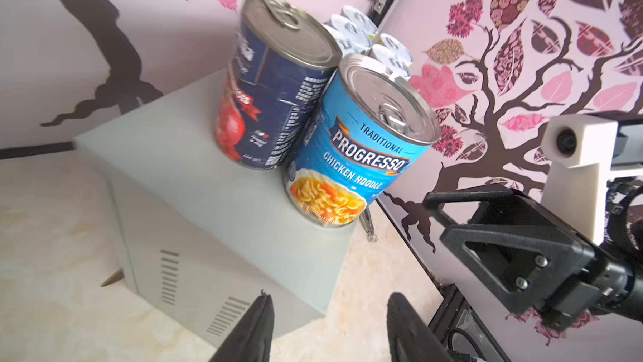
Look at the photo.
the can near [372, 129] lateral side relative to the gripper: Right.
the can near [372, 129] offset from fingertips along pointing direction: 7.8 cm.
